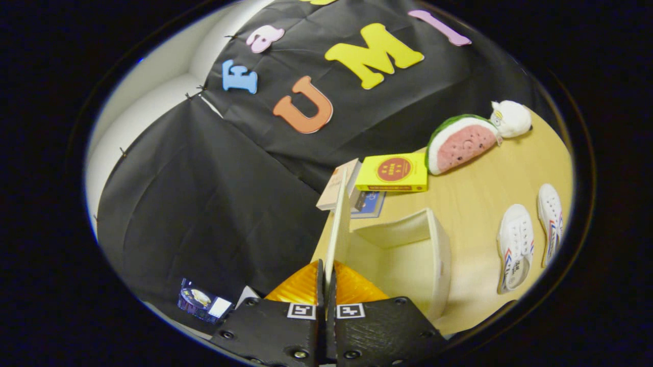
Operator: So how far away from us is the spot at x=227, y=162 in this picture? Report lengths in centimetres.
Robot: 91.2
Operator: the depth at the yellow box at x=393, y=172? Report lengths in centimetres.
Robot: 57.1
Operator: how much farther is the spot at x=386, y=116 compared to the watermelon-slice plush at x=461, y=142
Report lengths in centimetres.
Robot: 32.3
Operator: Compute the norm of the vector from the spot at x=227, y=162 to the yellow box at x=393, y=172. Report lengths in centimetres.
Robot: 97.7
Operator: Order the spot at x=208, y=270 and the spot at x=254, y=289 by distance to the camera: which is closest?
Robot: spot at x=208, y=270
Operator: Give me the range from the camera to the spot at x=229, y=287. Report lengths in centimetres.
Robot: 75.0
